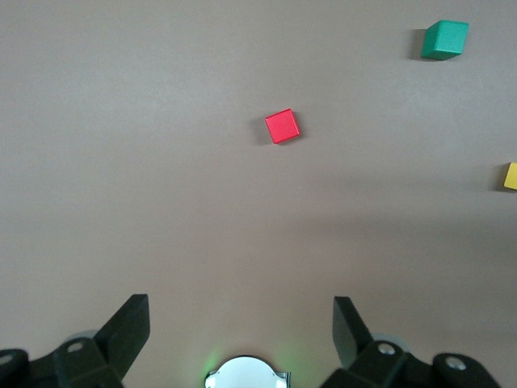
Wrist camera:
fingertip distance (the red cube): 18 in
